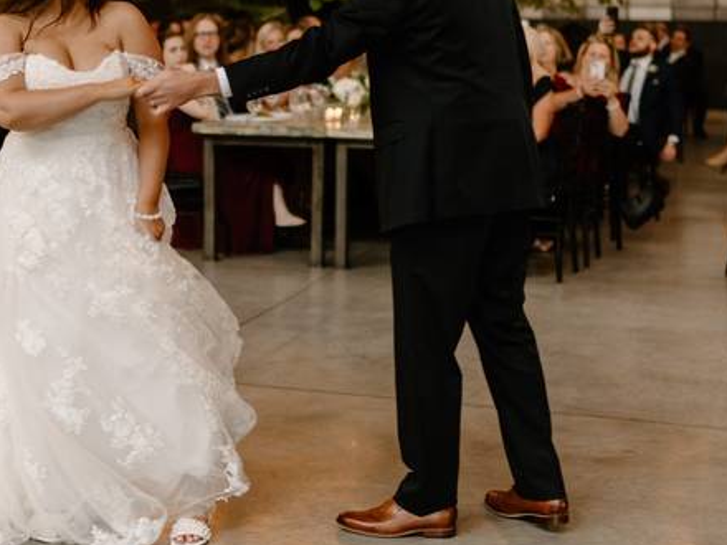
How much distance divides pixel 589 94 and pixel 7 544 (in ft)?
19.5

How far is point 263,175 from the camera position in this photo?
852 cm

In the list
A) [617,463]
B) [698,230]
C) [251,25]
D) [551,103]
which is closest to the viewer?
[617,463]

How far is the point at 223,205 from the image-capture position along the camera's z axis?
8471mm

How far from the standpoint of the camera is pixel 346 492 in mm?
4172

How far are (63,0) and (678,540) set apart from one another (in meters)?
2.07

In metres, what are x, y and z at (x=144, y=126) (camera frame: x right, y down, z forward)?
(-0.56, -0.37, 3.76)

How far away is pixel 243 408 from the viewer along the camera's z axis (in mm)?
3880

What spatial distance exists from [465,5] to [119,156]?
3.21 feet

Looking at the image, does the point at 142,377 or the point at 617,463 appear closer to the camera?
the point at 142,377

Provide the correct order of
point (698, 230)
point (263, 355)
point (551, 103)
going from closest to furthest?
point (263, 355), point (551, 103), point (698, 230)

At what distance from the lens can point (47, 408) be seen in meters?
3.57

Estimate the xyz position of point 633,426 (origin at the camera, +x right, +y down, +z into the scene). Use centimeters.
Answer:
(88, 50, 500)

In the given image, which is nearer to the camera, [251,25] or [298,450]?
[298,450]

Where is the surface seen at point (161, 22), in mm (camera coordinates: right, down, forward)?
(-2291, -2839, 16536)

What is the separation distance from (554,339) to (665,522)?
2.40m

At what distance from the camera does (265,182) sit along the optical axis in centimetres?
850

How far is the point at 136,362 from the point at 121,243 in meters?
0.31

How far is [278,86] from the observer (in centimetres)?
349

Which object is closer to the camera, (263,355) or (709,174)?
(263,355)

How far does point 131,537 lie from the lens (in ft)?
11.8

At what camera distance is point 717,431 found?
4.96 meters

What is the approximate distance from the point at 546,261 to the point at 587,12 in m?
15.7
